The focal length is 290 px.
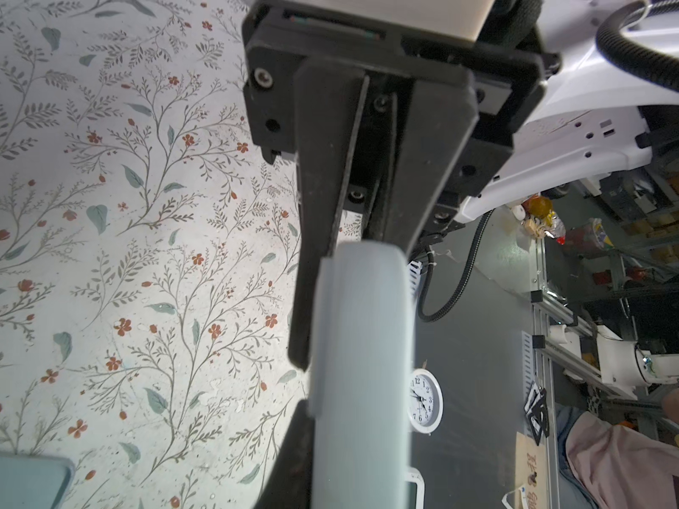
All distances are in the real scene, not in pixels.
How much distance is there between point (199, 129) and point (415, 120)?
0.420 meters

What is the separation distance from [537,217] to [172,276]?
3.067 ft

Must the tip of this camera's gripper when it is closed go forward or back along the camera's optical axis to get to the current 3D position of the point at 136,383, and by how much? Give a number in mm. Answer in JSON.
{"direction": "forward", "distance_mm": 205}

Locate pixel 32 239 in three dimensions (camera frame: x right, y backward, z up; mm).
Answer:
(-320, -283, 15)

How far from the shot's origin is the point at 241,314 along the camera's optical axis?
0.373 metres

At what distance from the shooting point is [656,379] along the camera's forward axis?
31.13 inches

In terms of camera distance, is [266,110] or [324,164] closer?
[324,164]

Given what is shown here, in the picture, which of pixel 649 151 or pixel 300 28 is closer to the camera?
pixel 300 28

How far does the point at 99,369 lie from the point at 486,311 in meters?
0.682

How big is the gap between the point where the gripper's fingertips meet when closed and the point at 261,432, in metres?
0.315

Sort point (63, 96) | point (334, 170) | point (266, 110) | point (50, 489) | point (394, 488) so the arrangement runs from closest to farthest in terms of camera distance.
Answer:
point (394, 488), point (334, 170), point (266, 110), point (50, 489), point (63, 96)

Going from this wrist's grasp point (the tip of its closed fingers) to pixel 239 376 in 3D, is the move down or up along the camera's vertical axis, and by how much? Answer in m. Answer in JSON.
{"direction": "down", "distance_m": 0.092}

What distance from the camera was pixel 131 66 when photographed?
381mm

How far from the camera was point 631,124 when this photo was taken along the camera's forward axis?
0.936 ft

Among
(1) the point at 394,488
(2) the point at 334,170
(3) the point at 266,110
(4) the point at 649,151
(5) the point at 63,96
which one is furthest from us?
(5) the point at 63,96

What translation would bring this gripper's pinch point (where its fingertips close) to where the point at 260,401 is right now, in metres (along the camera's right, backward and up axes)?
(-0.096, -0.265, -0.125)

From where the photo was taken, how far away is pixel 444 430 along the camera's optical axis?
1.651 ft

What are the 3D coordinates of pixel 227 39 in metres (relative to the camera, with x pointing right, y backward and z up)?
(-0.190, -0.473, 0.340)

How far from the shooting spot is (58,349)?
0.900 feet

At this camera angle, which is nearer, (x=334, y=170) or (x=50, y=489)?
(x=334, y=170)

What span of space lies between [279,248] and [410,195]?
14.32 inches

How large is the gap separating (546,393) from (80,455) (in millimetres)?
863

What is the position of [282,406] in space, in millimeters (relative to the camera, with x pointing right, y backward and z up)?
(-76, -372, -185)

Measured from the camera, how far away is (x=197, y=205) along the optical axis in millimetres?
380

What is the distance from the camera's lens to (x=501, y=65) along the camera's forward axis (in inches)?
3.73

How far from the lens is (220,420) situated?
33.2 centimetres

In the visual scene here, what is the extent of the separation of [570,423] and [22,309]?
133.9 cm
